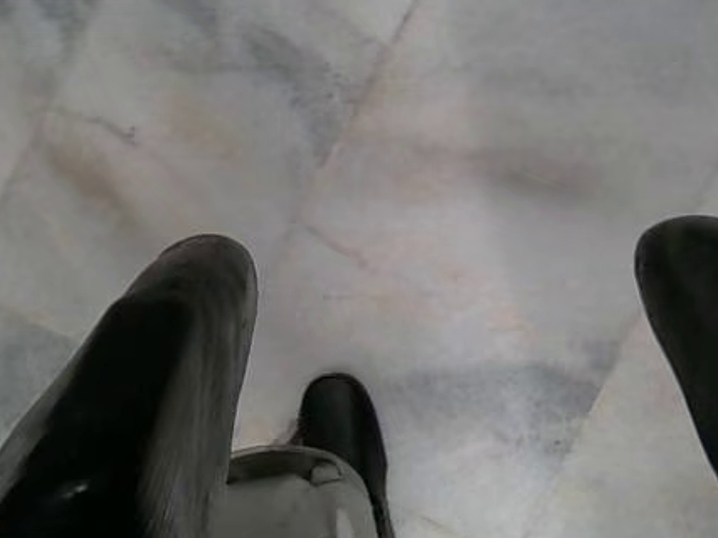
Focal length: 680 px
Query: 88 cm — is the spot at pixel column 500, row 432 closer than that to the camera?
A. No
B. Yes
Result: B
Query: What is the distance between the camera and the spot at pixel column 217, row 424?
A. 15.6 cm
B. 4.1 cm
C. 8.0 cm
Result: C
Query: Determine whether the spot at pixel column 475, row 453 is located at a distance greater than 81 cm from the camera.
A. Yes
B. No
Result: B
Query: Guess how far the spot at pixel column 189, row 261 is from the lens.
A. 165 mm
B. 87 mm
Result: B
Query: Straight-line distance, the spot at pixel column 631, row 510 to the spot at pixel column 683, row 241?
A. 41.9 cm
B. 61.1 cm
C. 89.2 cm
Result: B
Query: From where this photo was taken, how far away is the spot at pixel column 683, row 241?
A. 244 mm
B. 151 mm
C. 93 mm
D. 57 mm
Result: C
